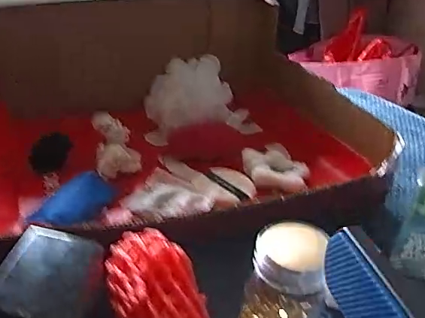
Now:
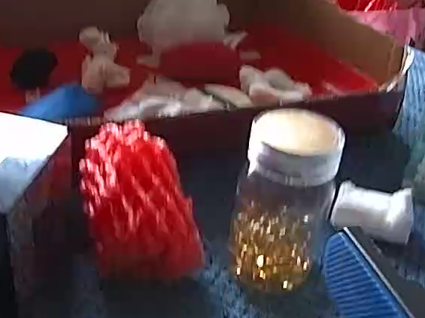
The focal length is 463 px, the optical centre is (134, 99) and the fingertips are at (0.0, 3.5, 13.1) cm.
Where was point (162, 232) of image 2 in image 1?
out of view
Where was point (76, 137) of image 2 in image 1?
[103, 245]
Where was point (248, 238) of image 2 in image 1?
out of view
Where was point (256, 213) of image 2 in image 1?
[260, 306]
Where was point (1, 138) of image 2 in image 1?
[43, 256]
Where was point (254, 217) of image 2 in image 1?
[258, 310]
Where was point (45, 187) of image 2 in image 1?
[83, 298]
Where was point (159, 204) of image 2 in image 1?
[180, 307]
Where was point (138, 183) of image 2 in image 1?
[162, 290]
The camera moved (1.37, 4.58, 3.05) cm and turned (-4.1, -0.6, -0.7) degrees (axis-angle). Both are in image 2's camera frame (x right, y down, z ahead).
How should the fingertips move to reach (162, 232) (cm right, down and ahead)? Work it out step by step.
Same point in image 1: out of view, so can't triangulate
Depth by eye ≈ 18.5 cm
Right of the camera ≈ 1.2 cm
Down from the camera ≈ 5.5 cm
From the fingertips = (right, down, depth) - fingertips = (1.2, 5.5, 18.5) - (0.0, 3.5, 13.1) = (1.2, 2.0, 5.4) cm
Between the fingers? no
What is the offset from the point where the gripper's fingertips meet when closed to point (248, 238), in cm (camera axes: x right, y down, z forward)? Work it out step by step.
Same point in image 1: out of view, so can't triangulate
Depth by eye ≈ 20.1 cm
Right of the camera ≈ 5.3 cm
Down from the camera ≈ 6.4 cm
From the fingertips = (right, down, depth) - fingertips = (5.3, 6.4, 20.1) - (0.0, 3.5, 13.1) = (5.3, 2.9, 7.0) cm
Between the fingers? no
